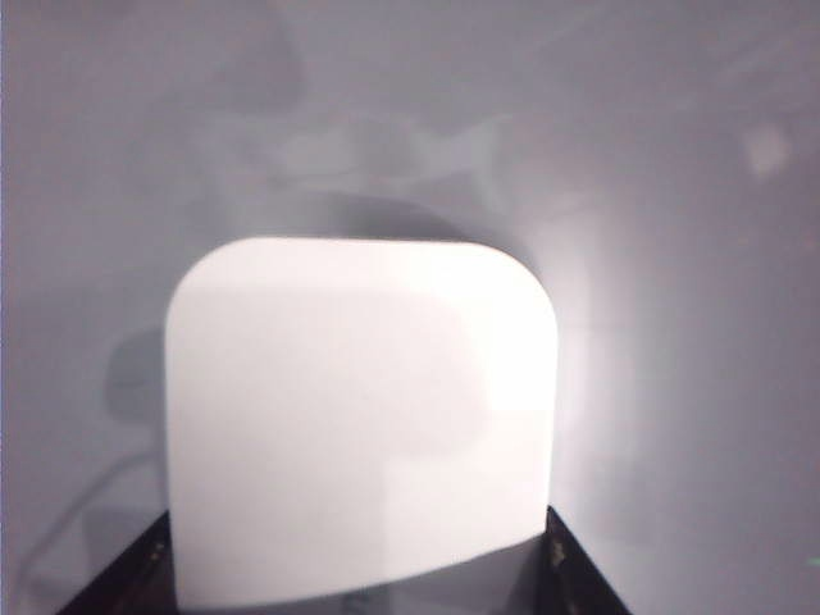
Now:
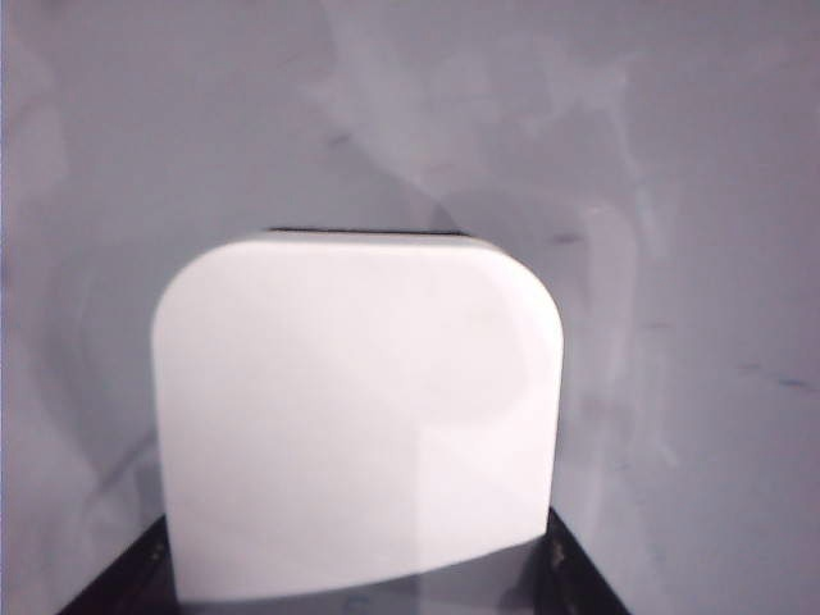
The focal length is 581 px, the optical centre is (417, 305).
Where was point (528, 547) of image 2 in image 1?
moved
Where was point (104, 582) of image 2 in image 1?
on the gripper
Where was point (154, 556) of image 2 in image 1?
on the gripper
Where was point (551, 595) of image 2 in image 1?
on the gripper
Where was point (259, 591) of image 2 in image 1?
moved
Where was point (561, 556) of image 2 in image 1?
on the gripper
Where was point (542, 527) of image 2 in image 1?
on the gripper
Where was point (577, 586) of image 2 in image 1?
on the gripper
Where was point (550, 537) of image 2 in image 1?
on the gripper
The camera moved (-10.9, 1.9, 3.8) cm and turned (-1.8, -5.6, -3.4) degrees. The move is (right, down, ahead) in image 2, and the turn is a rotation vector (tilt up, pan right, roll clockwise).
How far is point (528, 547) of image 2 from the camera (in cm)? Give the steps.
Same point in image 1: it moved, so can't triangulate
Depth ≈ 9.5 cm
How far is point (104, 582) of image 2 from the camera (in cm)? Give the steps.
Same point in image 1: it moves with the camera, so can't triangulate
Depth ≈ 7.9 cm
